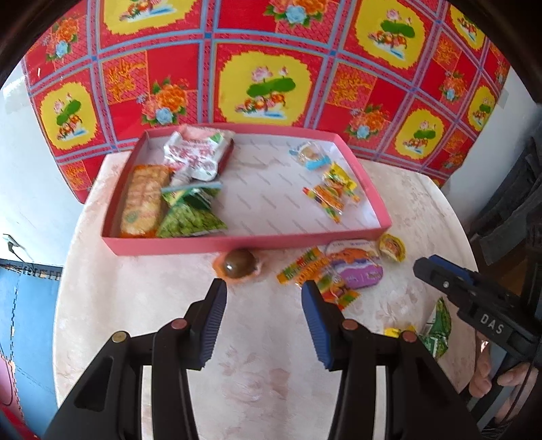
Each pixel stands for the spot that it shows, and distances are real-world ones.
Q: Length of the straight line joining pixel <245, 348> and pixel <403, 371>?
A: 4.6 inches
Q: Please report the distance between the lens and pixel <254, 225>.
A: 7.8 inches from the camera.
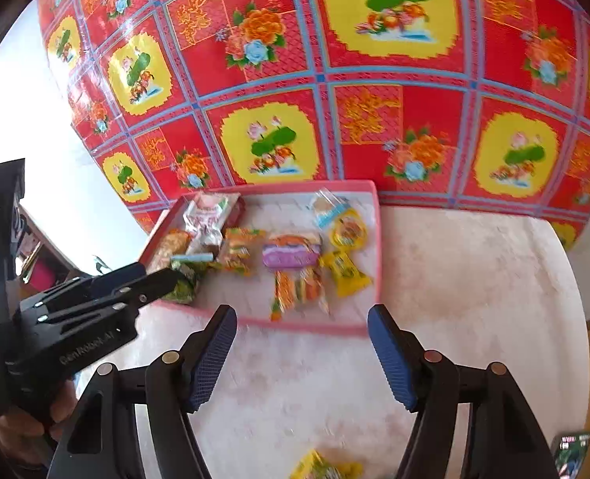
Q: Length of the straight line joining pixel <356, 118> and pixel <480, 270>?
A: 7.8 inches
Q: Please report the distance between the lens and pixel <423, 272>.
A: 8.2 inches from the camera.
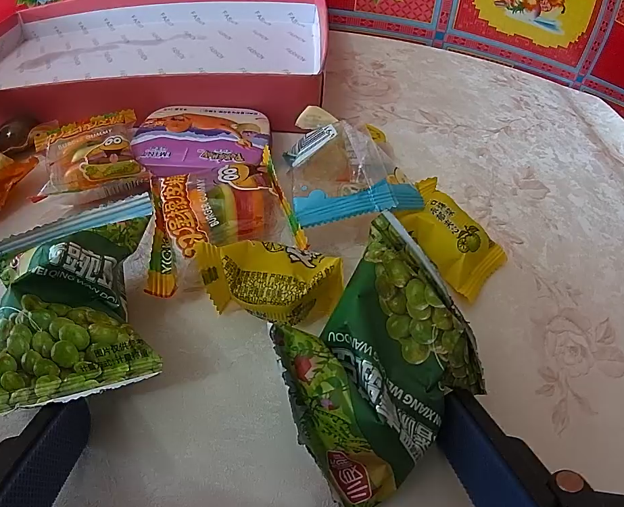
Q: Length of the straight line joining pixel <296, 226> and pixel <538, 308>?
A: 3.8 inches
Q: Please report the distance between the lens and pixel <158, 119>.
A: 6.7 inches from the camera.
